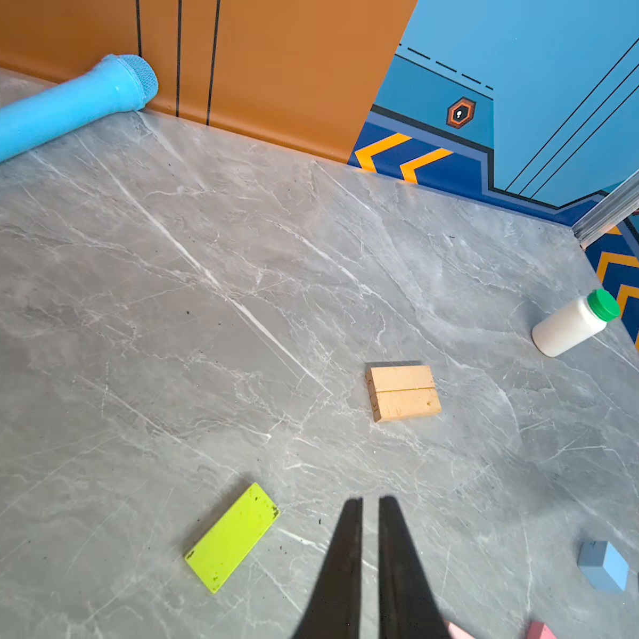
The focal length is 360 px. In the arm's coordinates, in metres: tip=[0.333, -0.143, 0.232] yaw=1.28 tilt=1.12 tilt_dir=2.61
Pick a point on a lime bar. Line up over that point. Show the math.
Lime bar: at (234, 537)
Where the gripper would land: (236, 558)
Error right in the picture: about -0.003 m
Error up in the picture: about 0.011 m
Picture right, in the arm's axes = (cos(yaw), sin(yaw)) = (cos(1.28), sin(1.28)) = (0.287, 0.958)
Picture up, in the arm's axes = (-sin(yaw), cos(yaw)) = (-0.958, 0.287)
Move = error right * picture right + error up * picture up = -0.003 * (0.287, 0.958) + 0.011 * (-0.958, 0.287) = (-0.011, 0.000) m
Goal = tip + move = (0.333, -0.143) + (-0.011, 0.000) = (0.322, -0.143) m
Distance to move = sqrt((-0.011)^2 + 0.000^2) = 0.011 m
Lined up before the move (within 0.02 m)? 0.011 < 0.02, so yes
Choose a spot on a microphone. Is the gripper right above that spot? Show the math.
Microphone: at (23, 119)
Where the gripper would land: (236, 558)
Error right in the picture: about -0.241 m
Error up in the picture: about 0.300 m
Picture right, in the arm's axes = (cos(yaw), sin(yaw)) = (cos(1.28), sin(1.28)) = (0.287, 0.958)
Picture up, in the arm's axes = (-sin(yaw), cos(yaw)) = (-0.958, 0.287)
Move = error right * picture right + error up * picture up = -0.241 * (0.287, 0.958) + 0.300 * (-0.958, 0.287) = (-0.357, -0.145) m
Goal = tip + move = (0.333, -0.143) + (-0.357, -0.145) = (-0.024, -0.288) m
Distance to move = sqrt((-0.357)^2 + (-0.145)^2) = 0.385 m
Lined up (within 0.02 m)? 0.385 >= 0.02, so no
